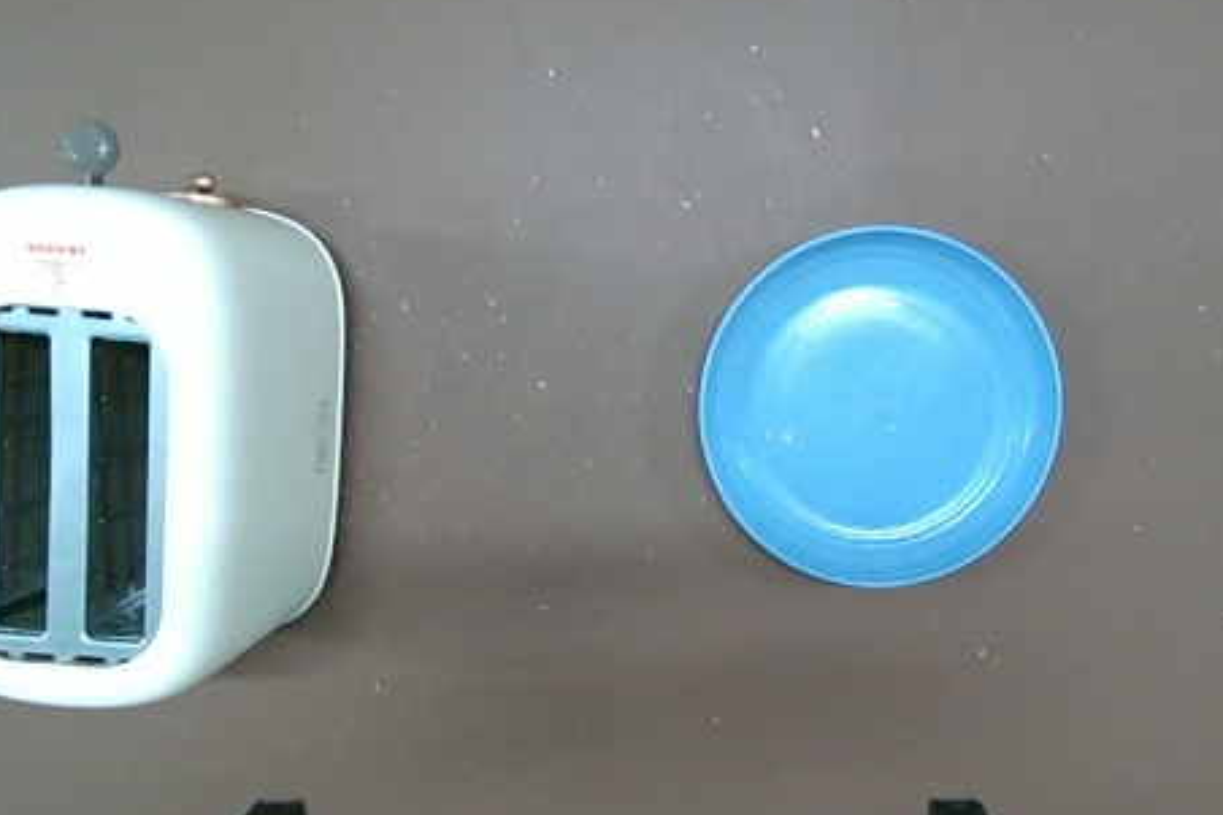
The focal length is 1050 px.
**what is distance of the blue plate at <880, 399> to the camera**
Roughly 590 millimetres.

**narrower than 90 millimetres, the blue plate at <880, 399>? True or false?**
False.

